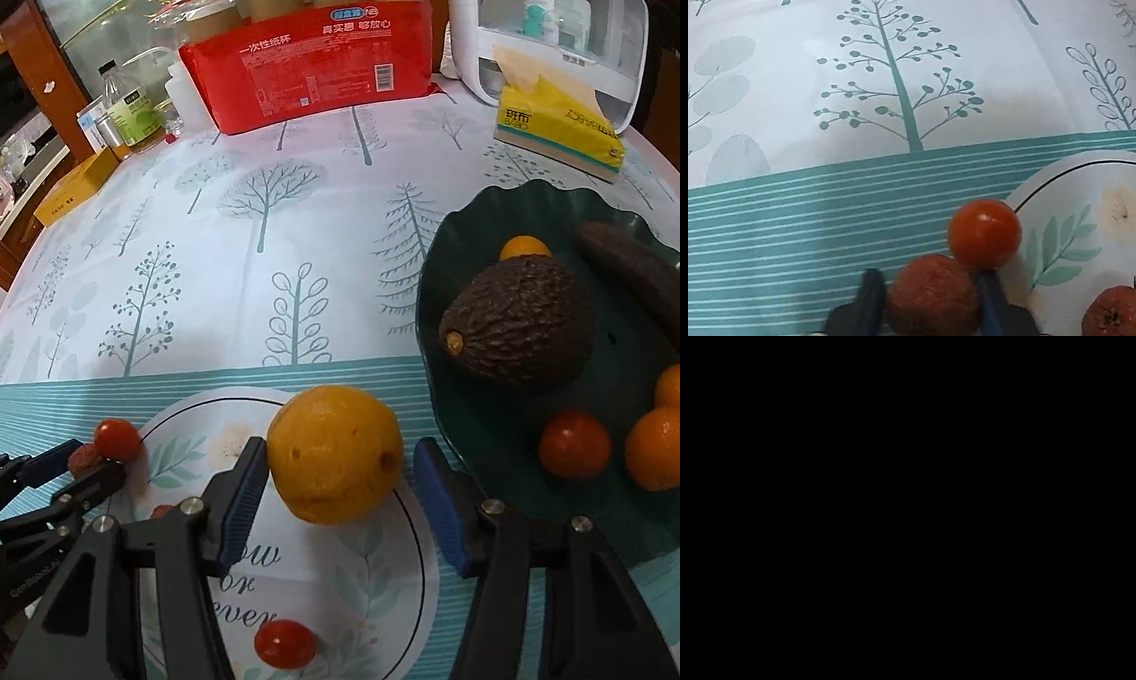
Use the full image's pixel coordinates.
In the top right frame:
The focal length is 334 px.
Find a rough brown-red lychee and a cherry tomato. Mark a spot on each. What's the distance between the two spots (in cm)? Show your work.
Rough brown-red lychee: pixel (931, 300), depth ≈ 10.3 cm
Cherry tomato: pixel (985, 233), depth ≈ 11.2 cm
Gap in the image plane ≈ 2.8 cm
Depth gap = 11.2 - 10.3 = 0.9 cm
Total distance = √(gap in the image plane² + depth gap²) = √(2.8² + 0.9²) = 2.9 cm
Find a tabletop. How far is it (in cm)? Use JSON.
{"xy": [710, 263], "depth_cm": 12.3}
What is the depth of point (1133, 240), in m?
0.14
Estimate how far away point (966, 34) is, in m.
0.18
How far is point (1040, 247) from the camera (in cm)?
13.7
